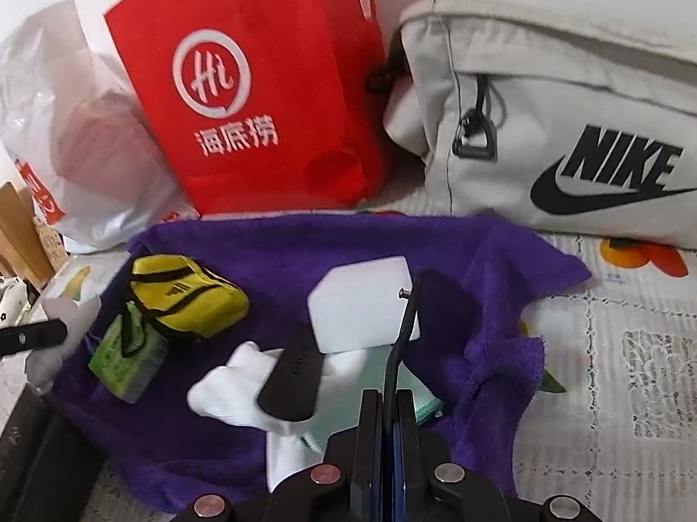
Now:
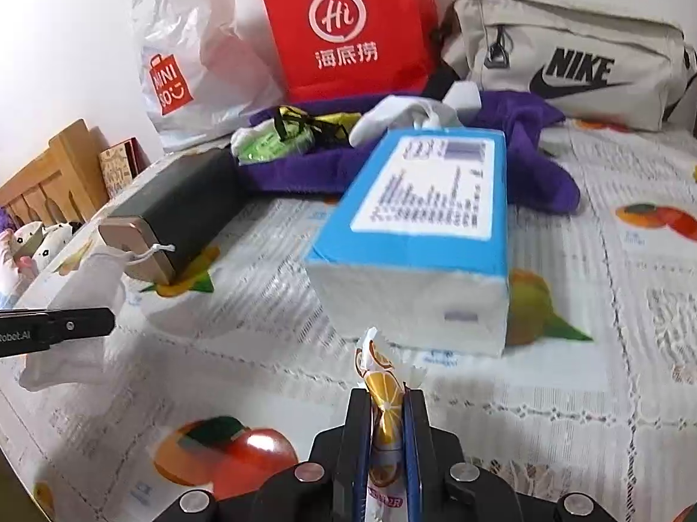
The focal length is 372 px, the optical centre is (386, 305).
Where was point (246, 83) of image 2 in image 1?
[121, 183]
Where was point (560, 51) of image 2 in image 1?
[592, 132]
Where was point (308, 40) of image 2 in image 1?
[182, 115]
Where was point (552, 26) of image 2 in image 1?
[581, 80]
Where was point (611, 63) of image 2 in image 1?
[676, 154]
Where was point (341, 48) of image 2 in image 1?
[226, 126]
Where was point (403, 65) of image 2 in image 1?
[316, 152]
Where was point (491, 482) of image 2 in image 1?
on the gripper
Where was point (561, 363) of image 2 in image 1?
out of view
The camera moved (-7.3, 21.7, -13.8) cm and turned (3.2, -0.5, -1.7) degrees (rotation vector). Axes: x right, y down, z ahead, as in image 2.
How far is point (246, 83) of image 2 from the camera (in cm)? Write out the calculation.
Match in image 1: (121, 183)
Lens distortion: too large to triangulate
Depth ≈ 47.0 cm
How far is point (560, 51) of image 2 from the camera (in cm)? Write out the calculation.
Match in image 1: (592, 132)
Lens distortion: too large to triangulate
Depth ≈ 34.5 cm
